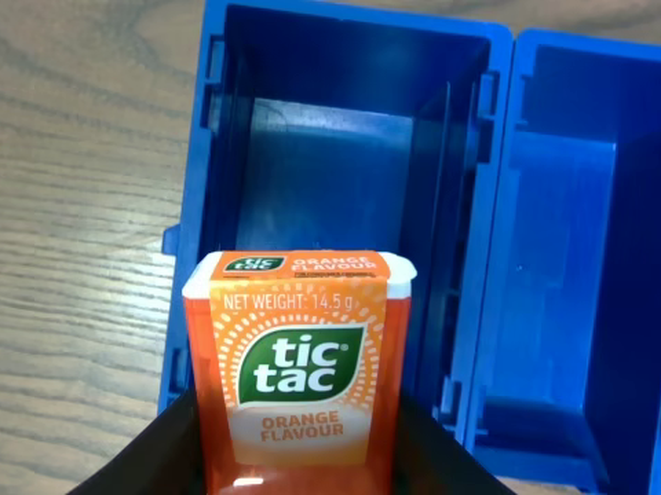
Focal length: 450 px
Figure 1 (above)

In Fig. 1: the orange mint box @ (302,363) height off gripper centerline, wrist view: Up: 2.4cm
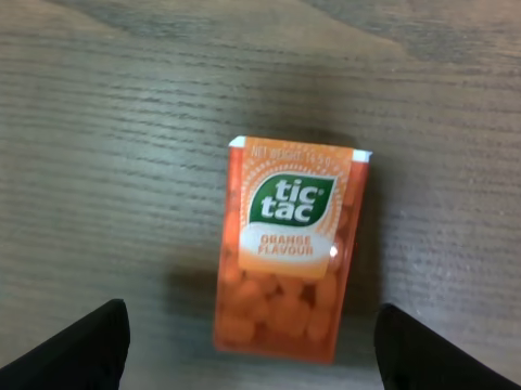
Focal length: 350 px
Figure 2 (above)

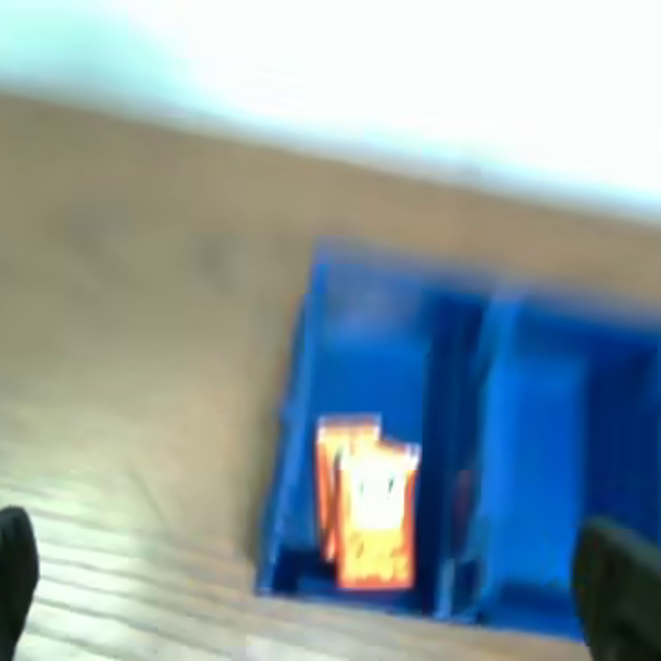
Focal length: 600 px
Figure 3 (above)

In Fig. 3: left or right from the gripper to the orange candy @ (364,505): Right
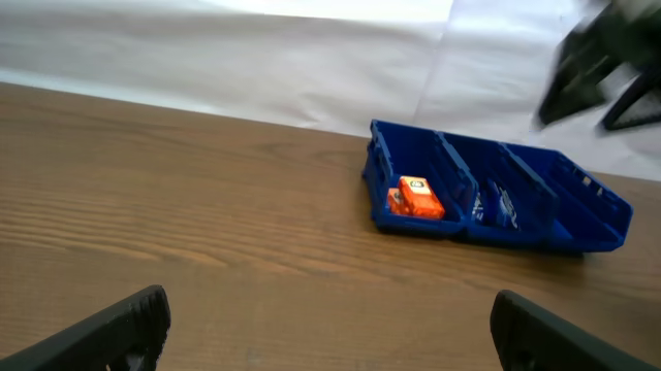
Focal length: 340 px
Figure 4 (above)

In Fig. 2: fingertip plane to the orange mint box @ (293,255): 0.9cm
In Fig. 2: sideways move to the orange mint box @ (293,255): Right: 1.3cm
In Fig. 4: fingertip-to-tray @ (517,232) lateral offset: Right: 20.8cm
